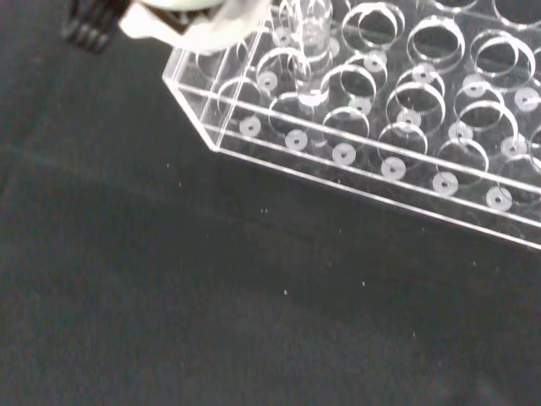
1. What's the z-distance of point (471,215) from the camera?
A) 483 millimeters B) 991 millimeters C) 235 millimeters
C)
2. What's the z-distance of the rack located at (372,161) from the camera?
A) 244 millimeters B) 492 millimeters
A)
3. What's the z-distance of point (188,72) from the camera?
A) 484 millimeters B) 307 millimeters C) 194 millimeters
C)
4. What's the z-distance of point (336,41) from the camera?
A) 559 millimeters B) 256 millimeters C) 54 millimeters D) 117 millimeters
B)
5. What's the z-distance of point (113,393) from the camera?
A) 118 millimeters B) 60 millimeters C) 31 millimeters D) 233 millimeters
D)
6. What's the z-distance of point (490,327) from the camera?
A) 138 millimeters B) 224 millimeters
B)
